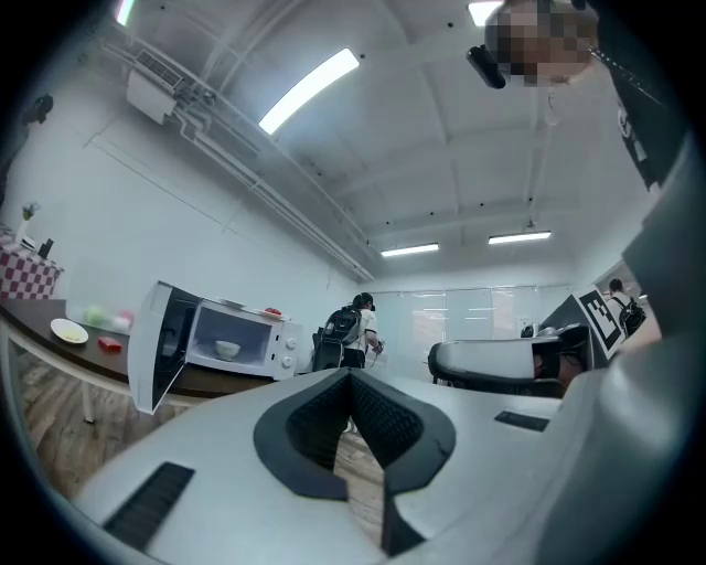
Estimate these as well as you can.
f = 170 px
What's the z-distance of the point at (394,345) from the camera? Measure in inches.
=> 148.5 inches
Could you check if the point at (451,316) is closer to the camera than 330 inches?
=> Yes
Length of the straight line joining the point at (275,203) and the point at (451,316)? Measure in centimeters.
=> 412.7 centimeters
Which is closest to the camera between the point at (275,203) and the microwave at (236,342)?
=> The microwave at (236,342)
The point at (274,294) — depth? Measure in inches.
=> 106.8 inches
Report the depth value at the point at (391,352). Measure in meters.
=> 3.751 meters
